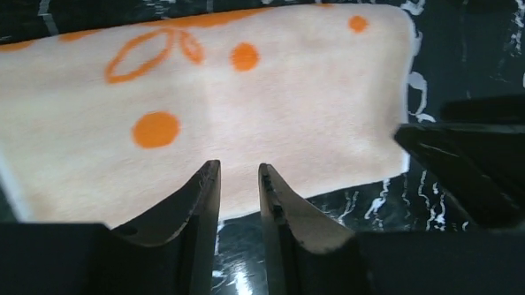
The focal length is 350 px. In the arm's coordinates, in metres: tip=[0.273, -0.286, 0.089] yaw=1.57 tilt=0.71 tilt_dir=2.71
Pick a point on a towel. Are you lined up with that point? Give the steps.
Towel: pixel (92, 123)
Spot straight below the gripper: (200, 134)
Error right in the image ≈ -0.063 m
Error up in the image ≈ 0.011 m
Image right, in the arm's axes = (cos(yaw), sin(yaw)) = (cos(1.57), sin(1.57)) = (0.001, 1.000)
Image up, in the arm's axes = (-sin(yaw), cos(yaw)) = (-1.000, 0.001)
Move = error right × image right + error up × image up = -0.063 × (0.001, 1.000) + 0.011 × (-1.000, 0.001) = (-0.011, -0.063) m
New position = tip + move = (0.273, -0.286) + (-0.011, -0.063) = (0.262, -0.349) m
Distance to move = √((-0.011)² + (-0.063)²) = 0.064 m
Lined up (within 0.02 m)? 0.064 ≥ 0.02, so no
